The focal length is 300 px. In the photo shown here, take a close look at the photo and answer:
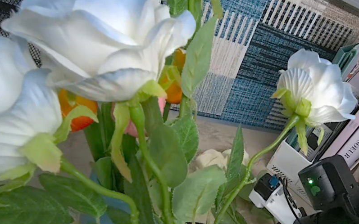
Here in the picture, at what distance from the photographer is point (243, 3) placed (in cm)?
66.6

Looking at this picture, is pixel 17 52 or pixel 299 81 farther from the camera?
pixel 299 81

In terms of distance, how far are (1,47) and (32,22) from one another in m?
0.021

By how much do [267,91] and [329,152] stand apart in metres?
0.245

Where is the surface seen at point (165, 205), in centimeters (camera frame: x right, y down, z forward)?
(-0.9, 6.1, 21.2)

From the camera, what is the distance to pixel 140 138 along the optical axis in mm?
191

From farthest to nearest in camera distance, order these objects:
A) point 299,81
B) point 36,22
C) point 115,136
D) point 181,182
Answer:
1. point 299,81
2. point 181,182
3. point 115,136
4. point 36,22

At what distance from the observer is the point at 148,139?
198 millimetres

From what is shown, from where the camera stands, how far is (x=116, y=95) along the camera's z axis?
0.532 feet

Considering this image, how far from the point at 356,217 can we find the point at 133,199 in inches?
11.66

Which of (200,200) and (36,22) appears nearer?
(36,22)

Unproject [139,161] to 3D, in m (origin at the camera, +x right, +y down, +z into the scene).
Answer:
(-0.024, 0.031, 0.206)

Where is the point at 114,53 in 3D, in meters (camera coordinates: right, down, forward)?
(-0.025, -0.022, 0.145)

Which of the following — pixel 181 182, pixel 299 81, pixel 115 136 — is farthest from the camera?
pixel 299 81

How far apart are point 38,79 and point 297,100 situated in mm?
212

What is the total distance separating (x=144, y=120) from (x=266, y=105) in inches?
26.75

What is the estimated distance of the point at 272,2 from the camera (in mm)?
667

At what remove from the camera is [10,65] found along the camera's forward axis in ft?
0.503

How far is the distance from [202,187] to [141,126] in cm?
5.7

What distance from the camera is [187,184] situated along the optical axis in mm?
206

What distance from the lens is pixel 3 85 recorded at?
0.151m

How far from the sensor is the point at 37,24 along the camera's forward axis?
0.143 meters

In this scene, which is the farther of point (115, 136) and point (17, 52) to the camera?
point (115, 136)
